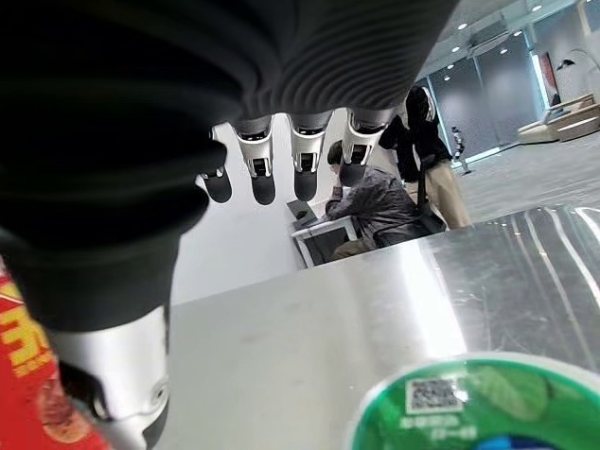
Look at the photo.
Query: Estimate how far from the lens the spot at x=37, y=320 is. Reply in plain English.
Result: Estimated at 5.8 centimeters.
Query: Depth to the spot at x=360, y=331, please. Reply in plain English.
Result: Roughly 31.2 centimeters.
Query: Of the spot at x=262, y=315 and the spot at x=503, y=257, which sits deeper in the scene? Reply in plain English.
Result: It's the spot at x=262, y=315.
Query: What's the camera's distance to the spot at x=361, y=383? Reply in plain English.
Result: Approximately 23.4 centimeters.
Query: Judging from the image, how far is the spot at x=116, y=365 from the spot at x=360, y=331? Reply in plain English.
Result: Estimated: 28.1 centimeters.
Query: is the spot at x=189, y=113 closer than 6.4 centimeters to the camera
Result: Yes
